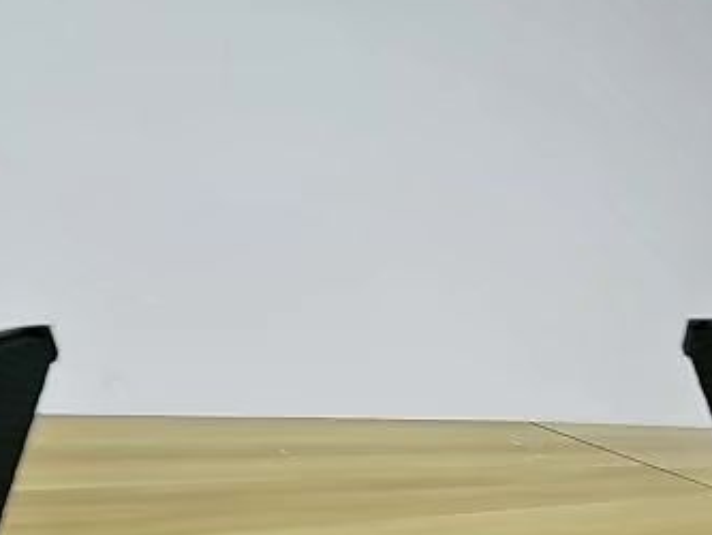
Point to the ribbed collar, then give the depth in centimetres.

Can't see any ribbed collar

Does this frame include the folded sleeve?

No

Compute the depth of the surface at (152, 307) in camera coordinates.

About 76.7 centimeters

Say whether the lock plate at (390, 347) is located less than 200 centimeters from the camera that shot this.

Not in frame

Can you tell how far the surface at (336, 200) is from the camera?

About 86.8 centimeters

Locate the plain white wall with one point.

(259, 43)

